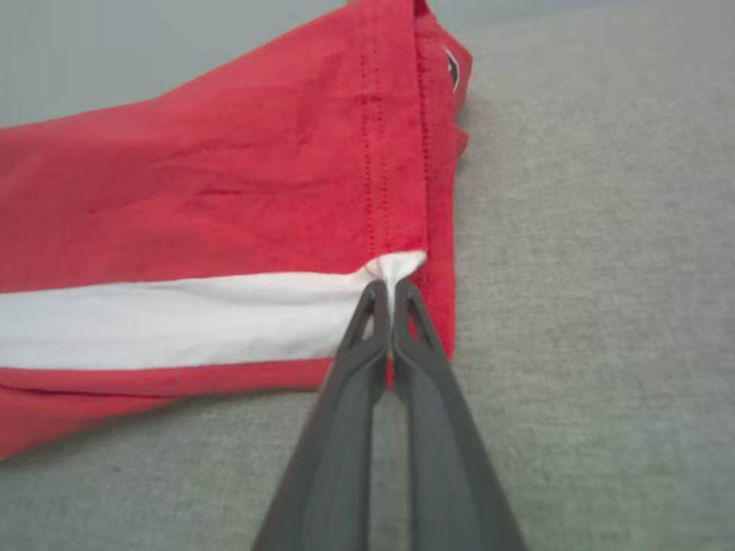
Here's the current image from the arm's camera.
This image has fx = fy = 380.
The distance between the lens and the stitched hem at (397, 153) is 4.6 in.
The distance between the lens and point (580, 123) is 6.1 in.
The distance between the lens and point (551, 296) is 4.3 in.
